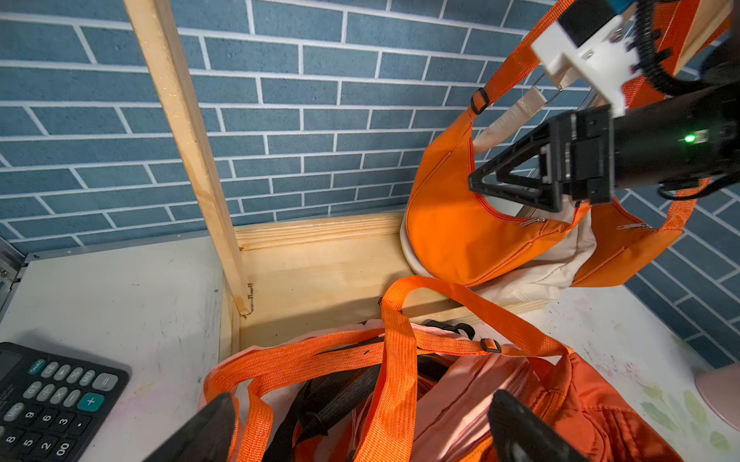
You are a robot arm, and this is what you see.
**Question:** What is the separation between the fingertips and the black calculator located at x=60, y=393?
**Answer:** About 41.9cm.

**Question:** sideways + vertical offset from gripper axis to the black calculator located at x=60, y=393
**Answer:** Left by 35.0cm and down by 18.8cm.

